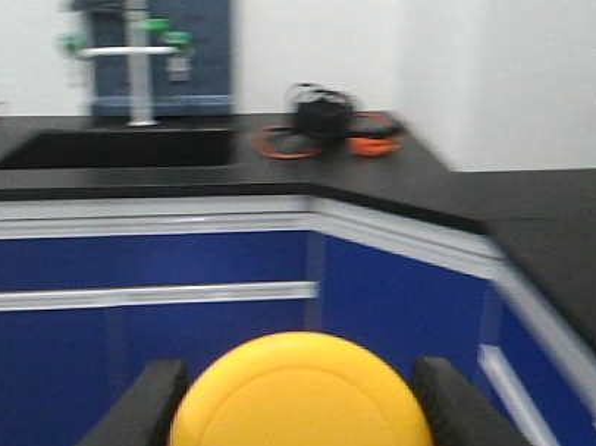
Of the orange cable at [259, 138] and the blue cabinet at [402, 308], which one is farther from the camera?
orange cable

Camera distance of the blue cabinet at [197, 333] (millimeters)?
1501

